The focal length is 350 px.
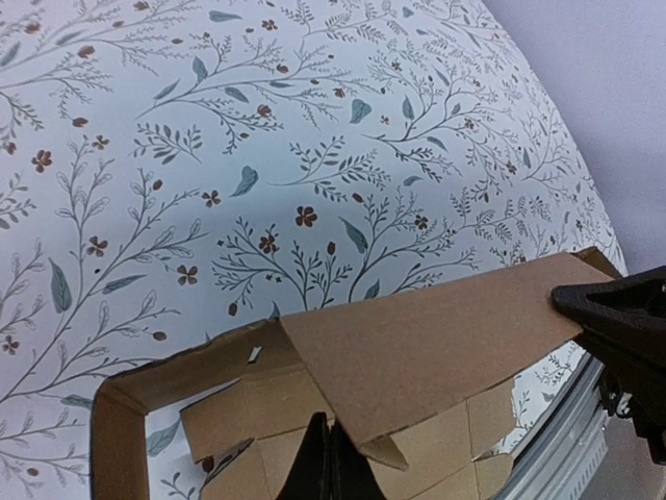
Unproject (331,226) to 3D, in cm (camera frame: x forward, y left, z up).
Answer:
(26.1, -0.1, 1.4)

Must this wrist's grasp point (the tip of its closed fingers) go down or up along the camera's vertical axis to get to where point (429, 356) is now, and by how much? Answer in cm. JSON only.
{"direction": "up", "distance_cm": 2.0}

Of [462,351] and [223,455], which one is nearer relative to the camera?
[462,351]

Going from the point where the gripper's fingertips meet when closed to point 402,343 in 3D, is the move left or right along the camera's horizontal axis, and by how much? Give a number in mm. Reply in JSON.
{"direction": "right", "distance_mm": 21}

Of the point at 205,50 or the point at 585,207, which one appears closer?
the point at 205,50

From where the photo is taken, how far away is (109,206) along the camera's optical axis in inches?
7.86

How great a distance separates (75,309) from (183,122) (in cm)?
15.0

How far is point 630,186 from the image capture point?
479 mm

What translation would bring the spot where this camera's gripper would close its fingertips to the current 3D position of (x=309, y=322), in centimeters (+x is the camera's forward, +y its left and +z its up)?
(1.4, 0.7, 2.9)

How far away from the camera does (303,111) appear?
281 mm

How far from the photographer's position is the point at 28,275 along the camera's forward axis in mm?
166

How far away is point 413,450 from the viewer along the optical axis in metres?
0.23

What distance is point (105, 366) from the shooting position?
17.4 cm

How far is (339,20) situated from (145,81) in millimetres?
223

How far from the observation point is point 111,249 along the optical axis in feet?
0.64

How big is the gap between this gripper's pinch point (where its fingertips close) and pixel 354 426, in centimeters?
2.2

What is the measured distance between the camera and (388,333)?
0.10 meters

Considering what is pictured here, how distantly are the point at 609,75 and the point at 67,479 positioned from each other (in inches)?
33.38

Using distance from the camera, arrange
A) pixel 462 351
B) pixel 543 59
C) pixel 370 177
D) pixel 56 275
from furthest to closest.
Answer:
pixel 543 59
pixel 370 177
pixel 56 275
pixel 462 351

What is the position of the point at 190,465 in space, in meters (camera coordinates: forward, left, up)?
(0.176, 0.084, -0.134)

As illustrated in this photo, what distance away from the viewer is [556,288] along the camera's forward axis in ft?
0.42

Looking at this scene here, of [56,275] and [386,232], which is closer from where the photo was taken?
[56,275]

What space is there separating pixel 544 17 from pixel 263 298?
71.5 centimetres

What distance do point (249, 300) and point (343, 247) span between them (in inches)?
3.17

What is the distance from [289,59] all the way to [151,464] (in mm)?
333

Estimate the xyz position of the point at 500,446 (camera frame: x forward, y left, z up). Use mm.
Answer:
(269, -159, -188)

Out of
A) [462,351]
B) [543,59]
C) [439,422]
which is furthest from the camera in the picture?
[543,59]
